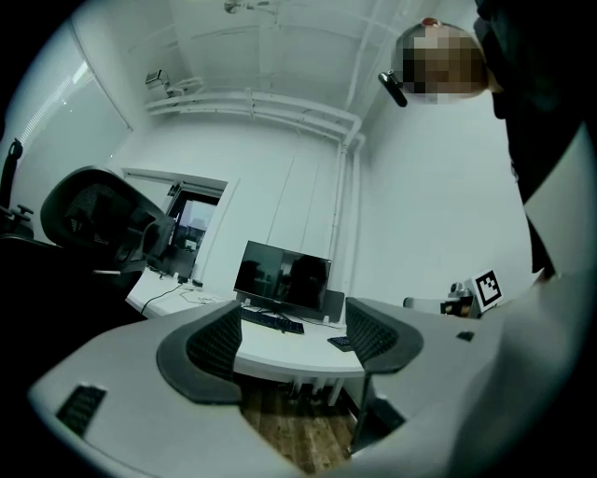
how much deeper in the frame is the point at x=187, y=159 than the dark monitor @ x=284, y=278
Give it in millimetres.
418 mm
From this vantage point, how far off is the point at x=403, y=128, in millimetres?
1054 mm
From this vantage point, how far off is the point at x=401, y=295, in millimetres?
806 mm
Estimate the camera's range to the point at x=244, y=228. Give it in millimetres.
1212 mm
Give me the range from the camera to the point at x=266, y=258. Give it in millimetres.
944 mm
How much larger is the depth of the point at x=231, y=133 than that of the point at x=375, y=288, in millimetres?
434 mm
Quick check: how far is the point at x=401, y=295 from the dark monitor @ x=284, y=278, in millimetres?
831 mm
